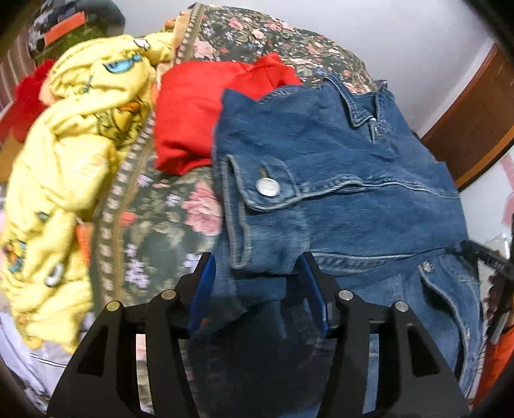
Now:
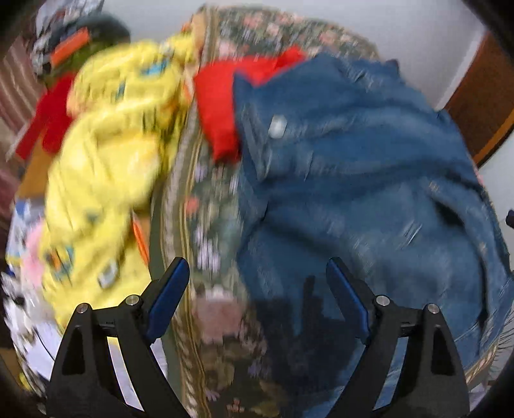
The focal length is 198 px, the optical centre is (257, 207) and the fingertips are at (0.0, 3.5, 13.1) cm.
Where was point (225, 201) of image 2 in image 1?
[160, 215]
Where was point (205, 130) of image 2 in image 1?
[160, 137]
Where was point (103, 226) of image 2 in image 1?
[51, 226]
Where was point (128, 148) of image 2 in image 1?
[78, 148]
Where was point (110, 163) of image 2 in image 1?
[61, 162]
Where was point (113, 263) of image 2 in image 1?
[59, 265]
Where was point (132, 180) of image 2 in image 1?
[79, 182]
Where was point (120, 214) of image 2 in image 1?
[66, 216]
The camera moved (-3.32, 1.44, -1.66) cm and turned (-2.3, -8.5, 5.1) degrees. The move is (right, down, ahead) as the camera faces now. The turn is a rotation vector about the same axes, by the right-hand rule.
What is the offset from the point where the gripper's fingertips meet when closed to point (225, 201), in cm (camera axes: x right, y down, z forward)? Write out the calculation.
Same point in image 1: (160, 215)
Lens distortion: too large to triangulate
Estimated depth: about 20.4 cm
Right of the camera = (x - centre x) * depth / focal length = (225 - 257) * 20.4 / 198 = -3.3 cm
Down from the camera = (y - centre y) * depth / focal length = (201 - 207) * 20.4 / 198 = -0.6 cm
Offset = (right, down, depth) - fingertips = (-3.3, -0.6, 20.4) - (0.0, 3.5, 13.1) = (-3.3, -4.1, 7.3) cm
Between the fingers? no
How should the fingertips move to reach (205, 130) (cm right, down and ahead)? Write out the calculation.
Same point in image 1: (160, 137)
Lens distortion: too large to triangulate
Estimated depth: about 23.6 cm
Right of the camera: about -6.7 cm
Down from the camera: about -9.9 cm
Offset = (right, down, depth) - fingertips = (-6.7, -9.9, 23.6) - (0.0, 3.5, 13.1) = (-6.7, -13.4, 10.5) cm
Between the fingers? no
